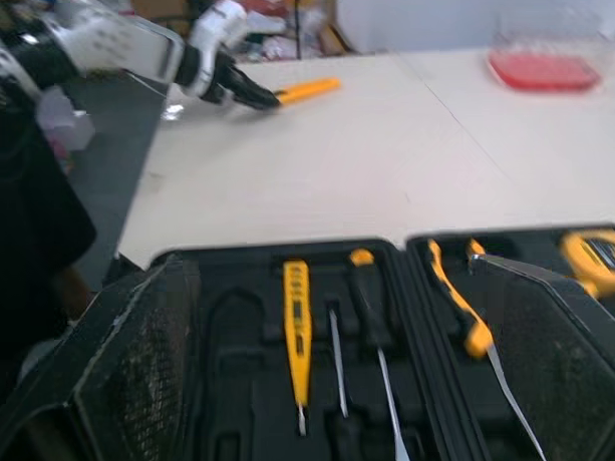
### Estimate the camera's range to the spot at (208, 449).
about 8.3 inches

### I want to know how far the spot at (445, 249) is from the camera.
about 12.0 inches

### I'm trying to figure out if the spot at (159, 340) or the spot at (200, 184) is closer to the camera. Which?
the spot at (159, 340)

### Determine whether the spot at (283, 388) or the spot at (168, 440) is closer to the camera.
the spot at (168, 440)

### What distance separates the spot at (47, 78) from the camera?
about 15.1 inches

### Measure the spot at (200, 184) to the spot at (283, 388), straight line.
about 9.8 inches

